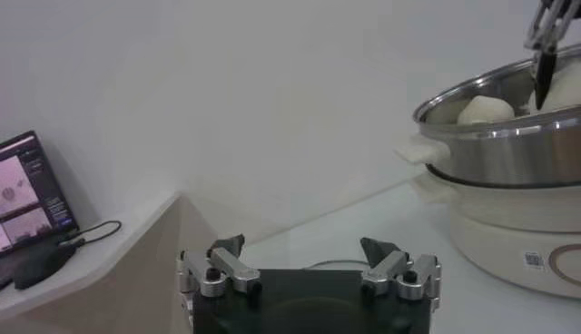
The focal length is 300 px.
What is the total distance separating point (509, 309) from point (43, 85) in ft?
3.109

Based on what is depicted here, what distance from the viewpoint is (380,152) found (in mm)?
713

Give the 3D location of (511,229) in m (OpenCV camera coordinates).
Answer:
(0.251, 0.069, 0.337)

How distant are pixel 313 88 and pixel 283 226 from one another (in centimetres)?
34.6

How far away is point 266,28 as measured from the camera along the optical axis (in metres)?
0.638

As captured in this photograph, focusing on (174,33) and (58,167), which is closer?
(174,33)

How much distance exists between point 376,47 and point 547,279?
51.3 centimetres

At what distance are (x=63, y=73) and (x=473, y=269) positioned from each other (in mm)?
883

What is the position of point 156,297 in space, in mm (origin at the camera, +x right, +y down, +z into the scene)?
(-373, 355, 818)

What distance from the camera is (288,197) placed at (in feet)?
2.436

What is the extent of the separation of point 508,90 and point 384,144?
0.931 ft

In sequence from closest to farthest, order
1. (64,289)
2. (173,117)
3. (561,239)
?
(561,239), (64,289), (173,117)

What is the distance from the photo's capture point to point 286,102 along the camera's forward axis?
26.82 inches

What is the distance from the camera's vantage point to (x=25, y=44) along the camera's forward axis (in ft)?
2.113

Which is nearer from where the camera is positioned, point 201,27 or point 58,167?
point 201,27

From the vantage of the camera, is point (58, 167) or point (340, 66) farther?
point (58, 167)

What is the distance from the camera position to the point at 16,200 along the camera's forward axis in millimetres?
700

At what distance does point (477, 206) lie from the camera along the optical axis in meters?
0.357

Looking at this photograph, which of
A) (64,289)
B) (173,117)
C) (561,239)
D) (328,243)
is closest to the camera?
(561,239)

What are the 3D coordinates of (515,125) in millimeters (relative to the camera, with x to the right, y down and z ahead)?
(215, -41, 285)

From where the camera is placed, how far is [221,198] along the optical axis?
74.4cm

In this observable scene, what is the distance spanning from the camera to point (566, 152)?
0.268 metres

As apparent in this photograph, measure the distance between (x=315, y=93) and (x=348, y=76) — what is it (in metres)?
0.081
